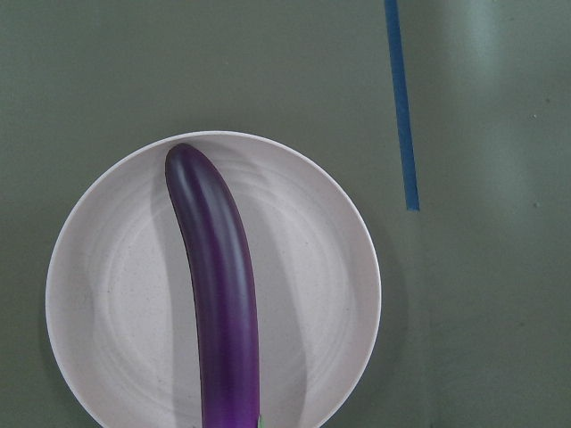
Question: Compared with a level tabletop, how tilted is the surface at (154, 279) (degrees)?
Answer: 4°

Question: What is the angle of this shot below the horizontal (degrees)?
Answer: 85°

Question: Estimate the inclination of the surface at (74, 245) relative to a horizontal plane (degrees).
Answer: 49°

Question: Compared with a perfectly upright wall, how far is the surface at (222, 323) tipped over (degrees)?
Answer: 85°

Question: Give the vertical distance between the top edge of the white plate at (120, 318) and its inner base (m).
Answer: 0.028 metres

